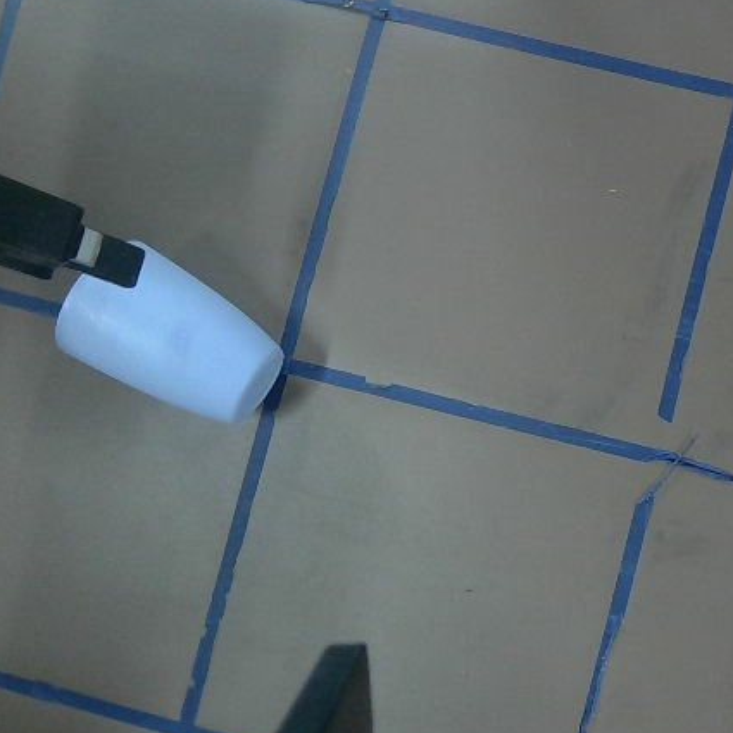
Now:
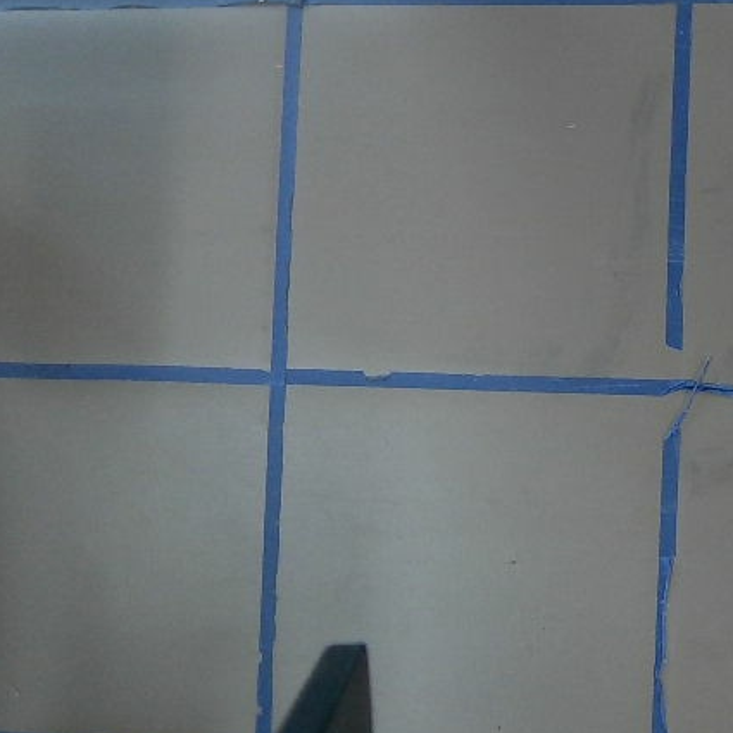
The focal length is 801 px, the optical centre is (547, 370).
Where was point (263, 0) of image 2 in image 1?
[347, 6]
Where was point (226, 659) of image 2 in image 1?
[171, 626]
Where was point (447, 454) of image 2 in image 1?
[429, 473]
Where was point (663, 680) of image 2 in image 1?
[587, 732]
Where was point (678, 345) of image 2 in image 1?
[669, 418]
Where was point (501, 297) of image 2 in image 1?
[512, 336]
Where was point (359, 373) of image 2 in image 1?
[361, 378]
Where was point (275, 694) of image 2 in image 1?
[210, 669]
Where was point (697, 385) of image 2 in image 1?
[679, 459]
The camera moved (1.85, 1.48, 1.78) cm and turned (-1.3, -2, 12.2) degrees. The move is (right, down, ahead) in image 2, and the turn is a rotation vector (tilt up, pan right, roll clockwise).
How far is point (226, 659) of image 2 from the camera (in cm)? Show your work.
Same point in image 1: (171, 626)
Lens distortion: small
Without the rotation = (171, 626) rotated by (1.3, 2, -12.2) degrees = (266, 672)
Disparity in x = 266 - 226 = 40 px
Pixels from centre = 266 - 547 = -281 px
Depth = (focal length · move right - pixels from centre · move ahead) / disparity = (801 · 1.85 - (-281) · 1.78) / 40 = (1481.85 - (-500.18)) / 40 = 1982.03 / 40 = 49.6 cm
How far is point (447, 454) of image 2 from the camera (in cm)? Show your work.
Same point in image 1: (429, 473)
Lens distortion: small
Without the rotation = (429, 473) rotated by (1.3, 2, -12.2) degrees = (480, 474)
Disparity in x = 480 - 447 = 33 px
Pixels from centre = 480 - 547 = -67 px
Depth = (focal length · move right - pixels from centre · move ahead) / disparity = (801 · 1.85 - (-67) · 1.78) / 33 = (1481.85 - (-119.26)) / 33 = 1601.11 / 33 = 48.5 cm
